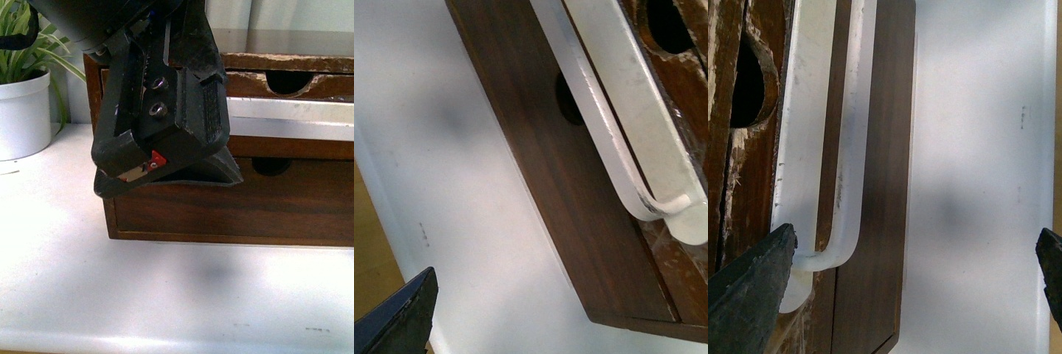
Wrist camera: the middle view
Where do I need to move, side to side and up and down, to be pointing at the drawer @ (706,115), in mm?
68 mm right, 29 mm up
How far apart are the fingertips and the half-round notch @ (666,23), in mm?
139 mm
Would moving the gripper 43 mm in its pointing direction leave it still before the drawer @ (706,115)?
Yes
